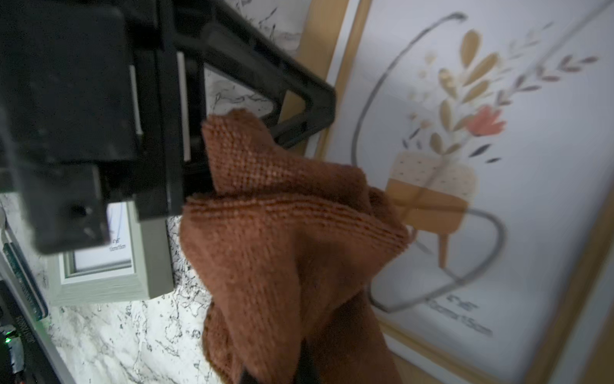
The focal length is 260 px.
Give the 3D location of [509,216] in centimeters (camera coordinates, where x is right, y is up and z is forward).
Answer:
(7.9, -0.9, 11.1)

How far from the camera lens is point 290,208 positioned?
2.69 inches

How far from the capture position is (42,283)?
0.269 meters

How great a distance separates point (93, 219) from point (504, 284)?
0.142 metres

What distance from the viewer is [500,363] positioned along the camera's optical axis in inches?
4.36

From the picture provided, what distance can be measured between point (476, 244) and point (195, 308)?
0.169 metres

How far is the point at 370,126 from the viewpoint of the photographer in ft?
0.431

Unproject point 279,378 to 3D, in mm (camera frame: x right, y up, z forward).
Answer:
(-7, -44, 65)

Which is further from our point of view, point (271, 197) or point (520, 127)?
point (520, 127)

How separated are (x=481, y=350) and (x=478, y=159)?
0.238 ft

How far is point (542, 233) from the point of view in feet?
0.352

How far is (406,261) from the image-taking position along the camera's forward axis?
0.124 meters

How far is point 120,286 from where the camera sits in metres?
0.179

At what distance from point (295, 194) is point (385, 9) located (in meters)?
0.104

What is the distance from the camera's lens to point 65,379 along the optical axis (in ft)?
0.792

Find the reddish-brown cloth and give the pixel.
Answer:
[292, 250]

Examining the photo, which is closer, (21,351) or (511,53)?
(511,53)

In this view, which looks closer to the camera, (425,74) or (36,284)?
(425,74)
